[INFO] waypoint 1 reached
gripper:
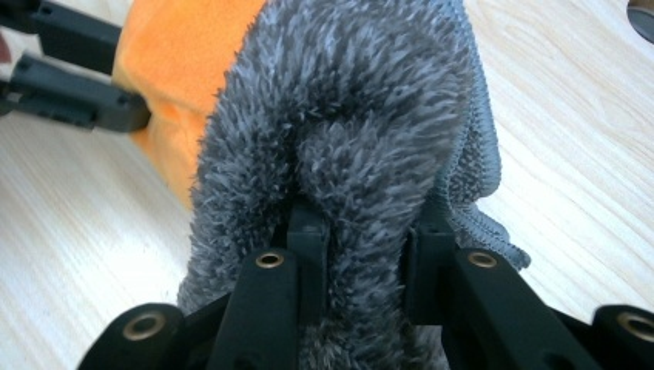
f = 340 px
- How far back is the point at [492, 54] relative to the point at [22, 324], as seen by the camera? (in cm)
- ~5.4 cm
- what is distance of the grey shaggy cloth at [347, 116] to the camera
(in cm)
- ~7.7 cm
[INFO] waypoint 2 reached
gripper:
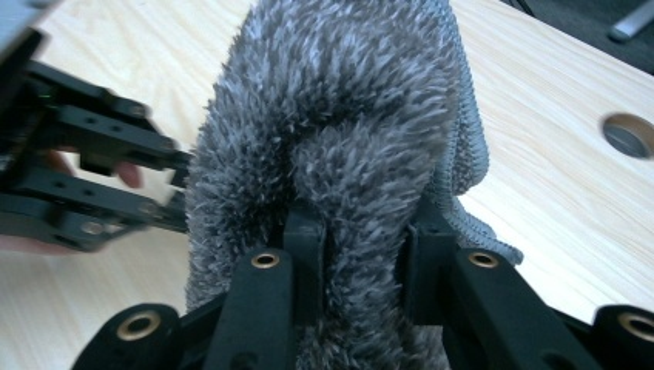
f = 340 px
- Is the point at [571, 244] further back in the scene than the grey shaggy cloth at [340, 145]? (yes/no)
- yes
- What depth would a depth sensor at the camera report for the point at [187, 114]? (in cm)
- ~29.6 cm
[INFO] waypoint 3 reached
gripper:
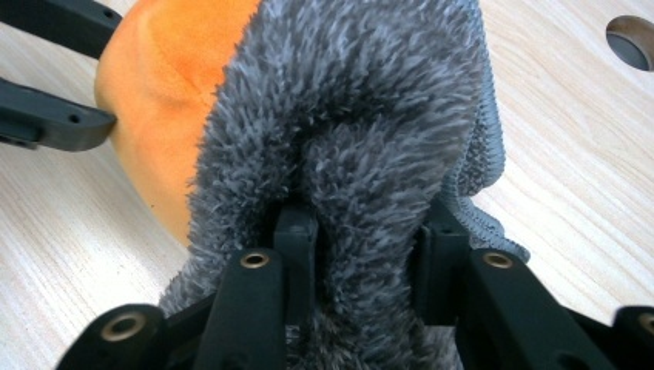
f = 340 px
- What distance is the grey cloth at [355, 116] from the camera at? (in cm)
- ~7.3 cm
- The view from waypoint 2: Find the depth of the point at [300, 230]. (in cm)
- ~7.6 cm
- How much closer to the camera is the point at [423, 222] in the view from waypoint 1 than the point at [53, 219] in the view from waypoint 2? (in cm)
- 5.3 cm
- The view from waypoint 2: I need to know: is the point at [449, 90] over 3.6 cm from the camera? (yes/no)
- yes
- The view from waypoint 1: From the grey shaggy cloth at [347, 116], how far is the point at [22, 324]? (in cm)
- ~19.8 cm
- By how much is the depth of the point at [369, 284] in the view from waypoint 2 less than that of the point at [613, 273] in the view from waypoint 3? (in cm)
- 10.7 cm
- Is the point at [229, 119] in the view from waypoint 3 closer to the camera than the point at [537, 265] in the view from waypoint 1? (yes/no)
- yes
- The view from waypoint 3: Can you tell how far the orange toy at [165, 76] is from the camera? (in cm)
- ~9.4 cm
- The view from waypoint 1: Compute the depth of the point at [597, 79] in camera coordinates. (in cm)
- ~21.7 cm
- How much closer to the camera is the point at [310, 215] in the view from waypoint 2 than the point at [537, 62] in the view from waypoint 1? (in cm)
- 13.6 cm
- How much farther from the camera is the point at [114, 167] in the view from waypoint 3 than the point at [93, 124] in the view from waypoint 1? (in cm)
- 6.0 cm
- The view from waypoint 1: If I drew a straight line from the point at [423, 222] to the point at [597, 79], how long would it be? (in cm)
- ~22.2 cm
